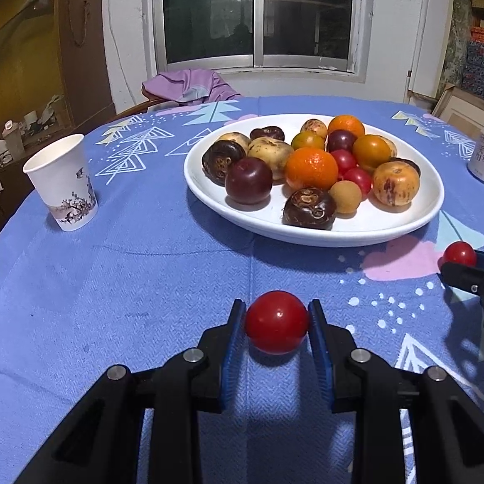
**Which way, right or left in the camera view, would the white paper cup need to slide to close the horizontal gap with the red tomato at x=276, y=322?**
right

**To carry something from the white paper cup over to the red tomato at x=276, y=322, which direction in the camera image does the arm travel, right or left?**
right

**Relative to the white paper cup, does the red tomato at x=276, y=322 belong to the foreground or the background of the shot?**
the foreground

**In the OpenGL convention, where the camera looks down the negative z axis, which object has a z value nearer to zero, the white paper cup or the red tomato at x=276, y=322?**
the red tomato

